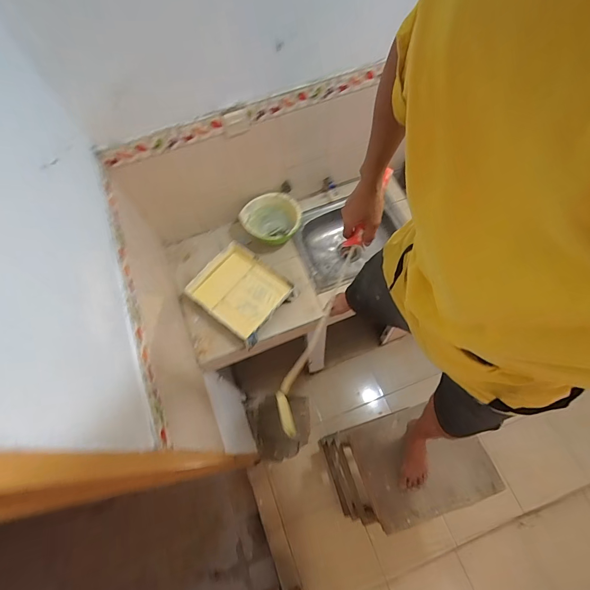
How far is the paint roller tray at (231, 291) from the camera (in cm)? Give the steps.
Endpoints: (205, 265), (269, 317)
True size ~ 32.1 cm
Apparent size = sqrt((269 - 205)**2 + (317 - 265)**2) = 82 px
Focal length ~ 350 px
Depth = focal length * true size / apparent size = 350 * 32.1 / 82 = 137.0 cm
